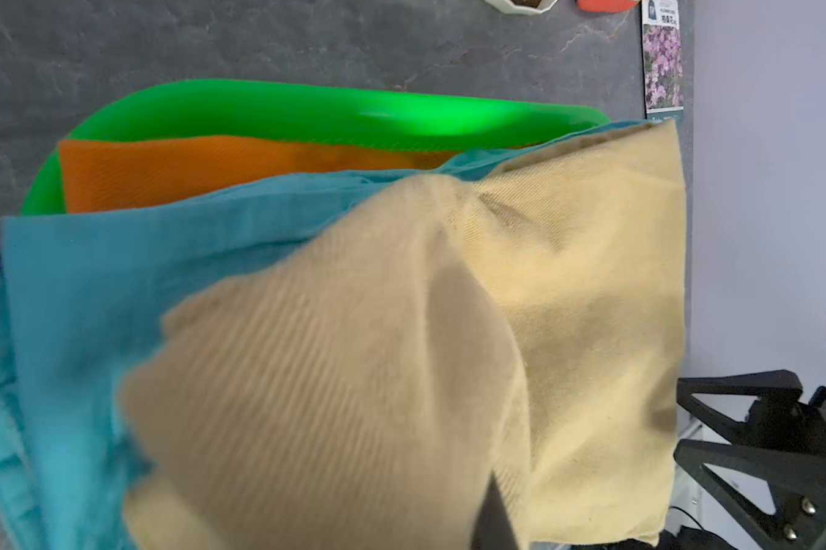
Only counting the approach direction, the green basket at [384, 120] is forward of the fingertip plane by 14.3 centimeters.
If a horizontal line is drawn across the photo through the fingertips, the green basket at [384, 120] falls above it.
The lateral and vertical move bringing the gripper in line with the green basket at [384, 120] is 1.9 centimeters to the left and 5.0 centimeters up.
